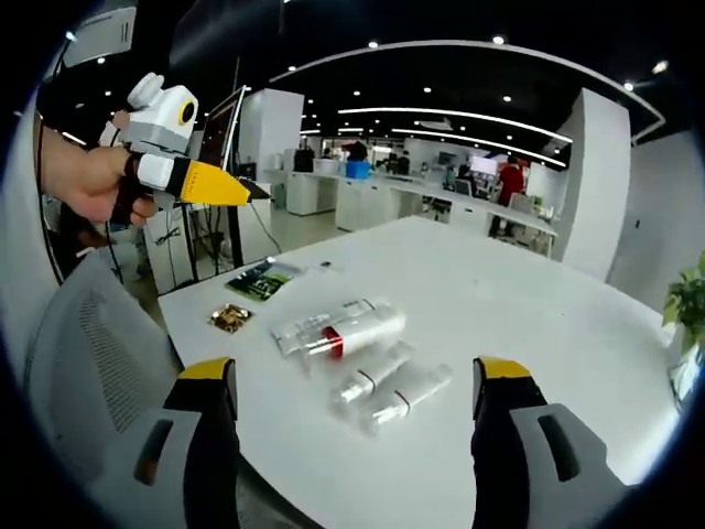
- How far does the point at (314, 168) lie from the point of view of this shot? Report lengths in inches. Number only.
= 133.4
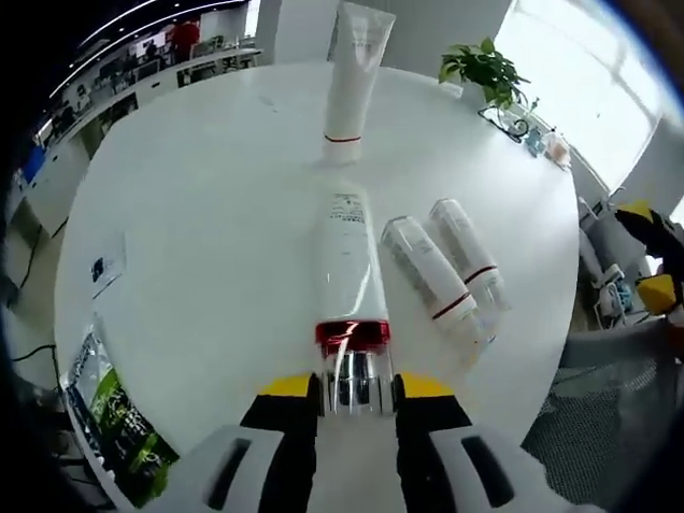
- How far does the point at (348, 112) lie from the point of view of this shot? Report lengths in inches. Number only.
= 7.7
